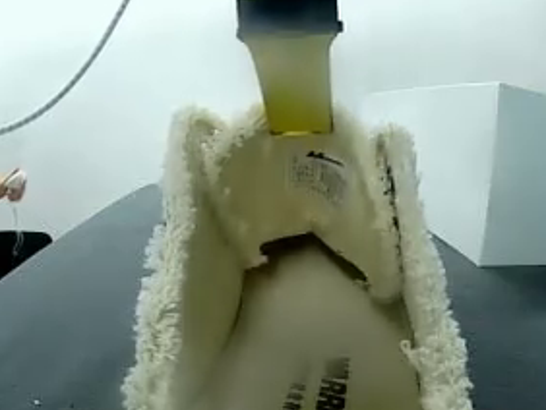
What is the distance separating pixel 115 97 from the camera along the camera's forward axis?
1.496 meters

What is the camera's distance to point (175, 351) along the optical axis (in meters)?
0.077

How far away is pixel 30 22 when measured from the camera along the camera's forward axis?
139.8cm

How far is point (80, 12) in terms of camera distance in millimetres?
1394

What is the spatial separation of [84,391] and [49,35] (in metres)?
1.738

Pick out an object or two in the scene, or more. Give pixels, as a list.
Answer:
- tongue [310, 176]

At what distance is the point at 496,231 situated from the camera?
0.903 ft

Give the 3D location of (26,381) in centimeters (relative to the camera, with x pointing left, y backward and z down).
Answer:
(11.1, -14.4, 7.1)

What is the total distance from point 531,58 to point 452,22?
14.27 inches

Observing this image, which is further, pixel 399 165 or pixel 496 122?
pixel 496 122

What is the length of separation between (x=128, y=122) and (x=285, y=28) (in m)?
1.551

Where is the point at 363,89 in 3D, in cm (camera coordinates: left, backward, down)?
(-32.1, -144.8, -43.5)

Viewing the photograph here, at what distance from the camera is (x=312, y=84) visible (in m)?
0.124

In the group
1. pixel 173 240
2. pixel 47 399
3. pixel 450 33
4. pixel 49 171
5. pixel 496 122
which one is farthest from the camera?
pixel 49 171

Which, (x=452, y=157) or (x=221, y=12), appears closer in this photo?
(x=452, y=157)

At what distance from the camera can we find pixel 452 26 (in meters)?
1.355

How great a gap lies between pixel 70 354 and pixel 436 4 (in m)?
1.612

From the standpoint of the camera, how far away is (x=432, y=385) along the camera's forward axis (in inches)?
2.72
